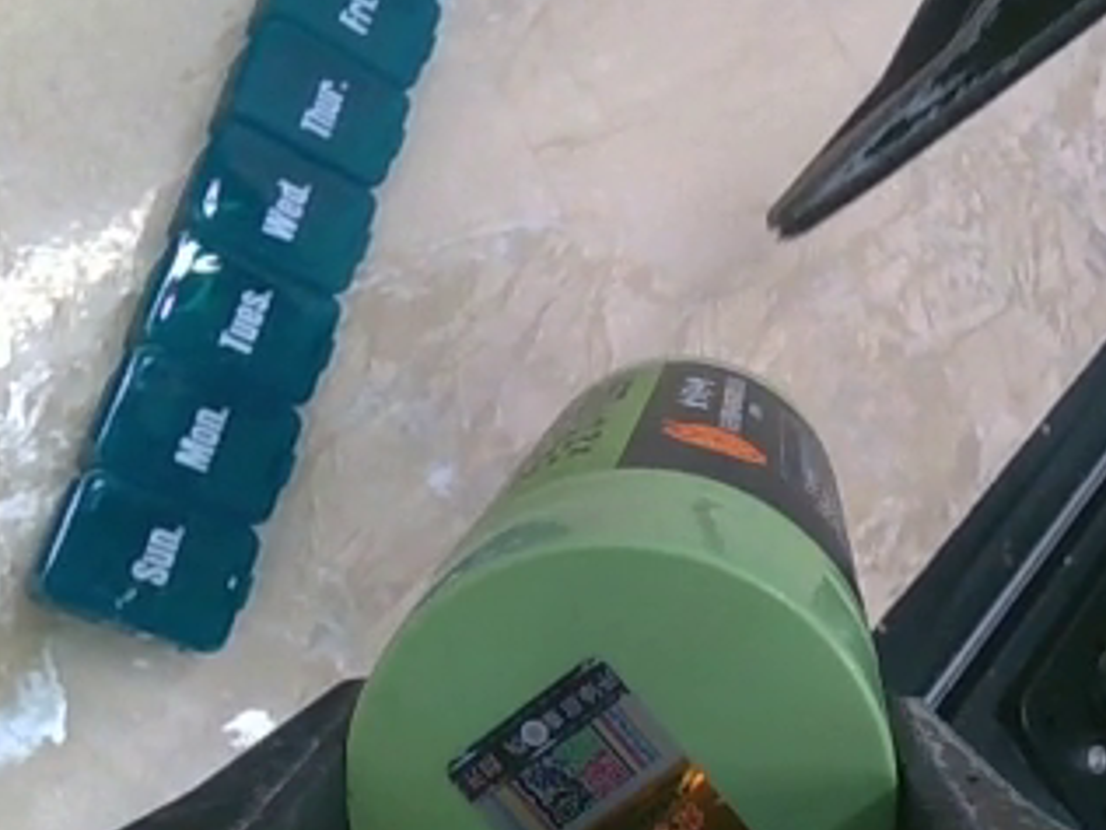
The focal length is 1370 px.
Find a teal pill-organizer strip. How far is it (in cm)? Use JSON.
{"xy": [197, 432], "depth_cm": 28.6}
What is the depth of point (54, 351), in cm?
29.3
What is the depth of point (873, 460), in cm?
44.1
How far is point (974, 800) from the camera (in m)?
0.108
